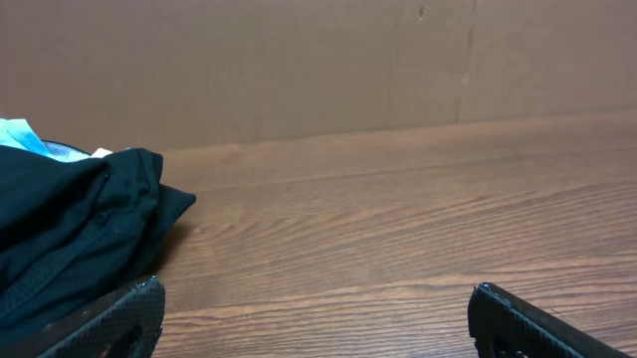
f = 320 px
[request] Would the fabric at pixel (18,137) remain out ahead of the end effector after it moves 0.093 metres forward? True or false?
[reply] True.
[request] Where is the black cloth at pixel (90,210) left-right relative to the gripper fingers, and how far? [meters] Number only. Positive means right.
[reply] -0.188
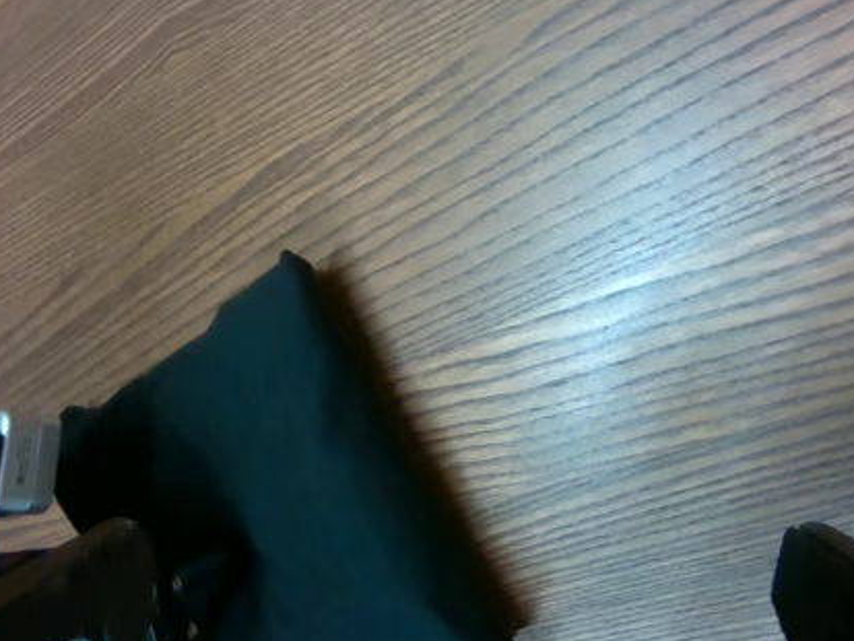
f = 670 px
[request] Would the black fabric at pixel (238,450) remain out ahead of the end effector after it moves 0.41 metres forward? True or false?
[reply] False.
[request] Where is the black fabric left-right relative to the gripper fingers, and how far? [meters] Number only. Count right as positive.
[reply] -0.110
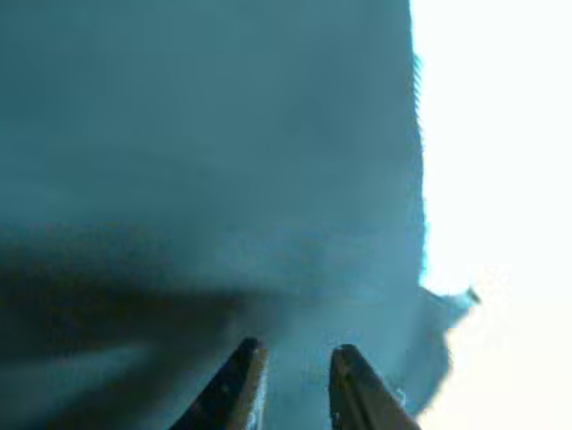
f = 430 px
[request] Where is the black fabric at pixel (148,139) left-right relative to the gripper fingers, and how far? [meters] Number only. Positive means right.
[reply] -0.027
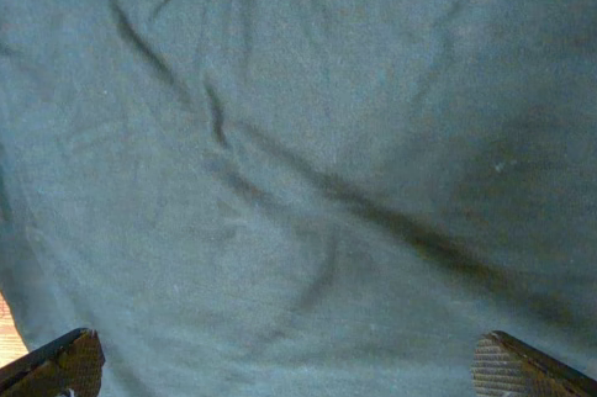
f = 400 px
[request] Where is the dark fabric at pixel (322,176) left-right relative to the gripper fingers, and how far? [meters] Number only. Use signs: + is right.
[reply] +0.017
